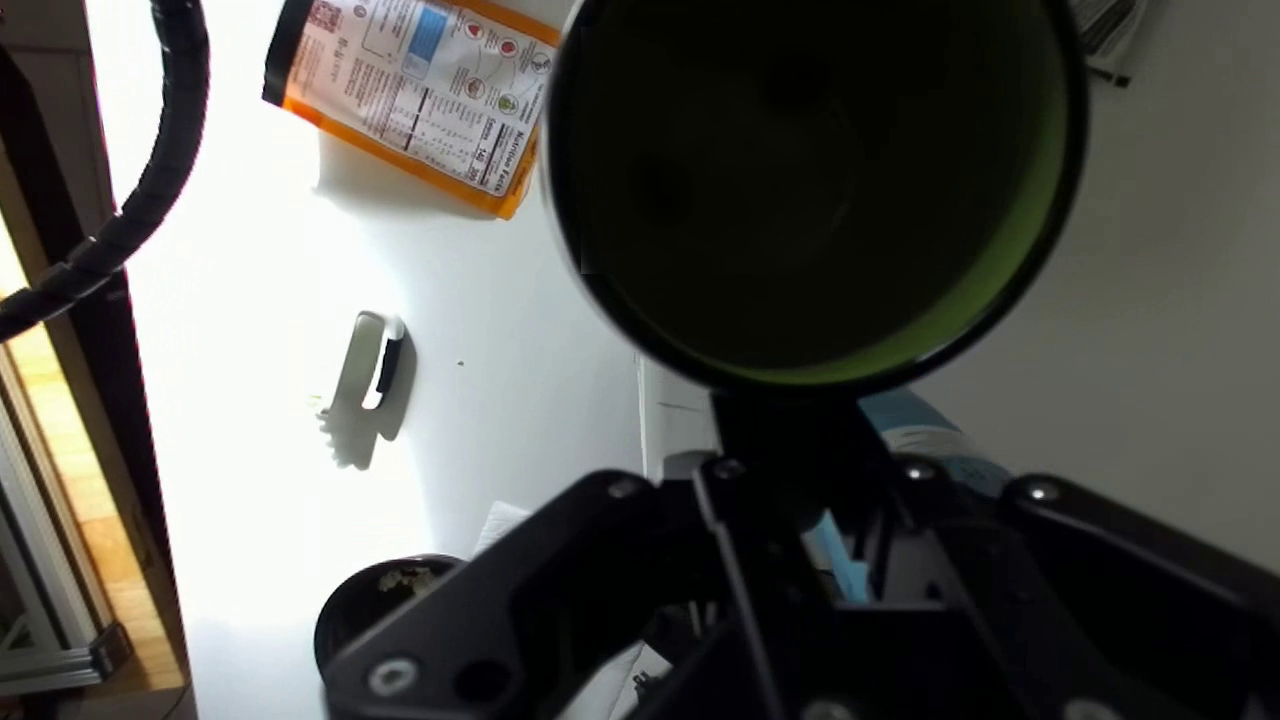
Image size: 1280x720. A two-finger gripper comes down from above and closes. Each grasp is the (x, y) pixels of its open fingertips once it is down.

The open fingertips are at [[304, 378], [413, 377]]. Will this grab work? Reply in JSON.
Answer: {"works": true}

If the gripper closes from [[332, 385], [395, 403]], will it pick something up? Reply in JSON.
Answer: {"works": false, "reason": "finger_hits_object"}

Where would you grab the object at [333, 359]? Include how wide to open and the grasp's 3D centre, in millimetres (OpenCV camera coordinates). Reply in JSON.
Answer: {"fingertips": [[311, 358], [401, 385]], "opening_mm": 75, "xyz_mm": [-239, 8, 608]}

